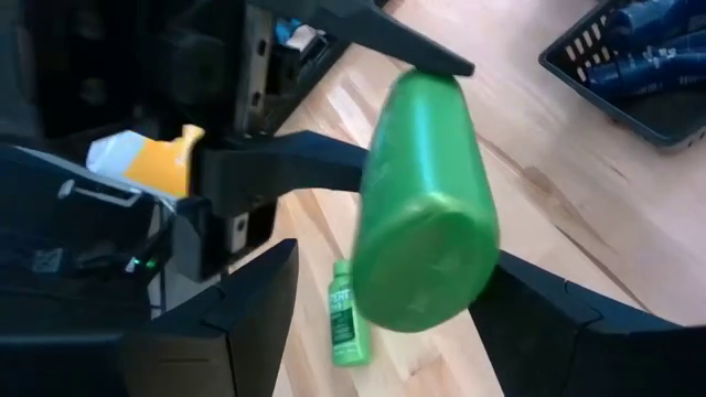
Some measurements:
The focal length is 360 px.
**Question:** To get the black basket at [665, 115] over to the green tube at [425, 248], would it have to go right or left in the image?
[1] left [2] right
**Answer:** 1

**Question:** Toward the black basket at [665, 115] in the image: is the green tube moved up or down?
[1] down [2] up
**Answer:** 2

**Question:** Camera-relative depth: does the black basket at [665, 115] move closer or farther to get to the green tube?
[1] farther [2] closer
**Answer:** 2

